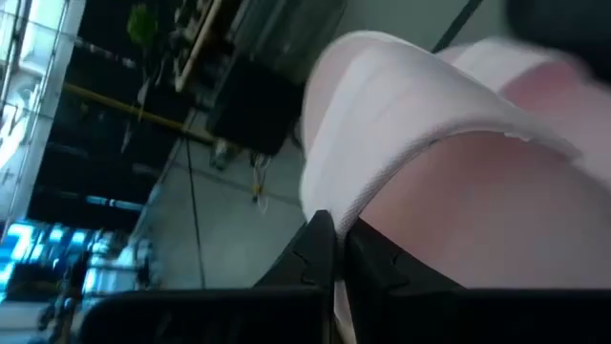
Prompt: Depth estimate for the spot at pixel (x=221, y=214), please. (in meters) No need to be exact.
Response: Approx. 3.3m

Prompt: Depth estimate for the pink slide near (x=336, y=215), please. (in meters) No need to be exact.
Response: Approx. 0.1m

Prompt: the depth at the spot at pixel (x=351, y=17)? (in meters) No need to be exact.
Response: Approx. 2.4m

